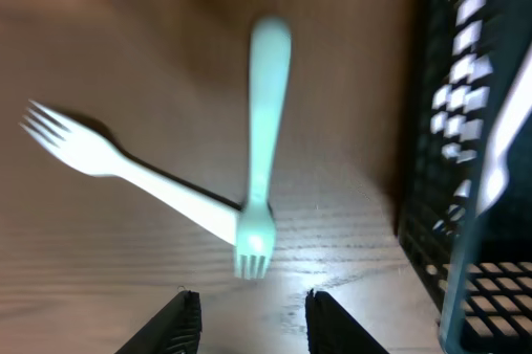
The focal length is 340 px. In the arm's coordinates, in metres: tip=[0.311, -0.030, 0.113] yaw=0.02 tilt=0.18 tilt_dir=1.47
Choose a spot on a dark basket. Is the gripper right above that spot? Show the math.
Dark basket: at (511, 324)
Where the gripper would land: (242, 187)
Gap right in the image: about 0.133 m
Gap up in the image: about -0.052 m
Image right, in the arm's axes = (cos(yaw), sin(yaw)) = (cos(0.02), sin(0.02)) = (1.000, 0.020)
Image up, in the arm's axes = (-sin(yaw), cos(yaw)) = (-0.020, 1.000)
Move = gap right * image right + gap up * image up = 0.133 * (1.000, 0.020) + (-0.052) * (-0.020, 1.000) = (0.134, -0.049) m
Goal = tip + move = (0.311, -0.030) + (0.134, -0.049) = (0.445, -0.079) m
Length of the move = sqrt(0.134^2 + (-0.049)^2) = 0.143 m
Lined up (within 0.02 m)? 0.143 >= 0.02, so no
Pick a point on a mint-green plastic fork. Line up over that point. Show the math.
Mint-green plastic fork: at (271, 37)
Where the gripper would land: (242, 187)
Gap right in the image: about 0.016 m
Gap up in the image: about 0.088 m
Image right, in the arm's axes = (cos(yaw), sin(yaw)) = (cos(0.02), sin(0.02)) = (1.000, 0.020)
Image up, in the arm's axes = (-sin(yaw), cos(yaw)) = (-0.020, 1.000)
Move = gap right * image right + gap up * image up = 0.016 * (1.000, 0.020) + 0.088 * (-0.020, 1.000) = (0.014, 0.088) m
Goal = tip + move = (0.311, -0.030) + (0.014, 0.088) = (0.325, 0.058) m
Length of the move = sqrt(0.014^2 + 0.088^2) = 0.089 m
Lined up before the move (within 0.02 m)? 0.089 >= 0.02, so no
